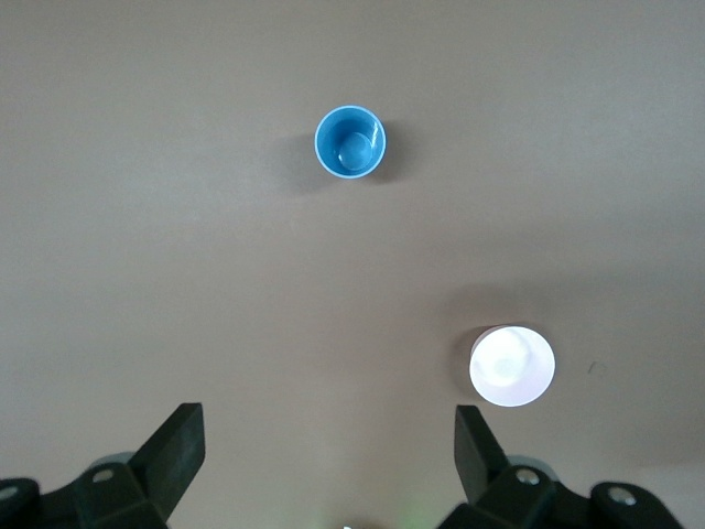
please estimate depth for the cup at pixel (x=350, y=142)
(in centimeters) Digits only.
59.1
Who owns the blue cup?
Can't tell from the photo.
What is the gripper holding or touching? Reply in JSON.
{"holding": null, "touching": null}
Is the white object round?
Yes, its rim is round.
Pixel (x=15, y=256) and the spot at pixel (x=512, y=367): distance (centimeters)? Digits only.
76.3
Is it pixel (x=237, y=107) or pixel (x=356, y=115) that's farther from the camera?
pixel (x=237, y=107)
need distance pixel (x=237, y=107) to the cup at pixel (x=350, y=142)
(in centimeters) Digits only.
16.6
